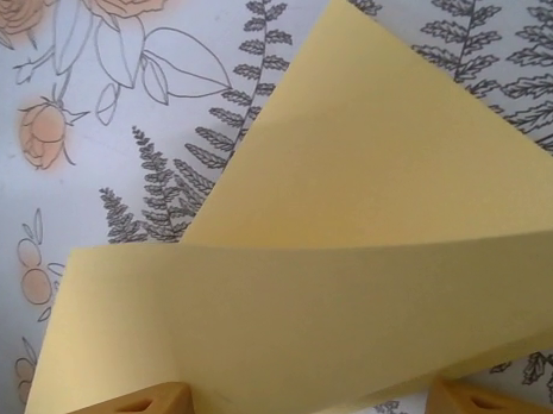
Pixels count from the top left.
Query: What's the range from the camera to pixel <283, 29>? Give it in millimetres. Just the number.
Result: 97
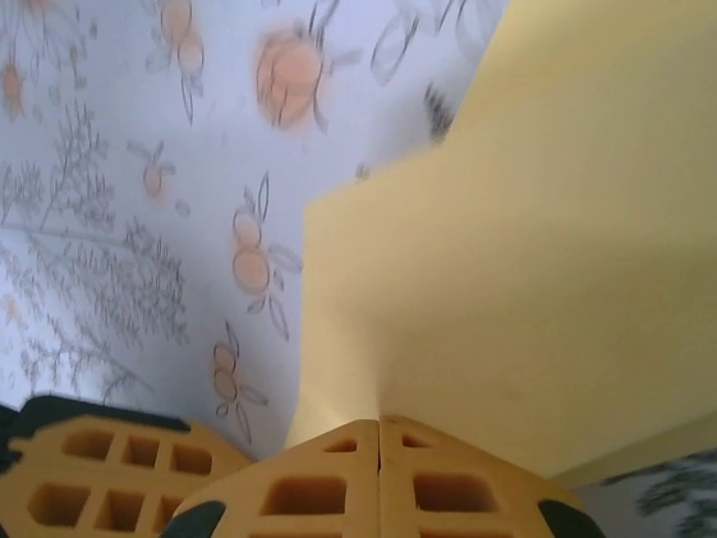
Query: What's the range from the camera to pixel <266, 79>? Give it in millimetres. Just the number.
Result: 103
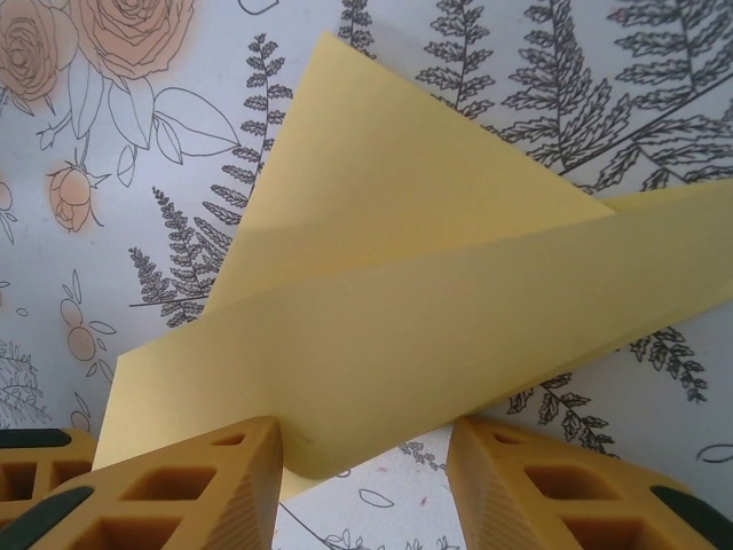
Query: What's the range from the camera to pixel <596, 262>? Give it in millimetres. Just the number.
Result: 72
